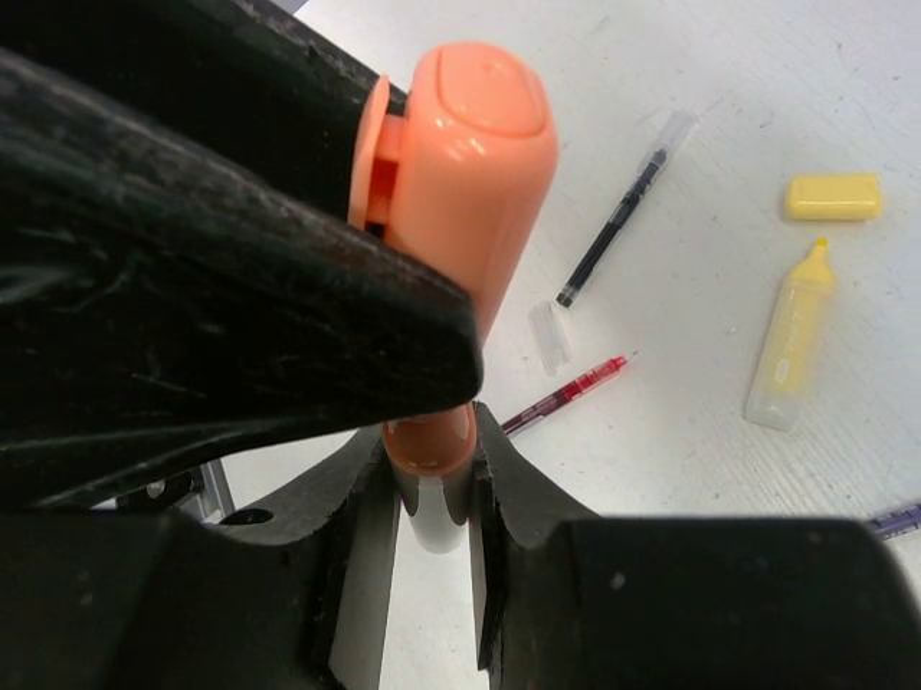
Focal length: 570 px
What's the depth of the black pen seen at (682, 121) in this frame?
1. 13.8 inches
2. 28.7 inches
1

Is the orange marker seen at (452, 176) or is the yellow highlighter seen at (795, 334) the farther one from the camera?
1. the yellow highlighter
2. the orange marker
1

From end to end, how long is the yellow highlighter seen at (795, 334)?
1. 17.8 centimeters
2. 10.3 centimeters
2

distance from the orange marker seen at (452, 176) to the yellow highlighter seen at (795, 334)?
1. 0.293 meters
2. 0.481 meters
1

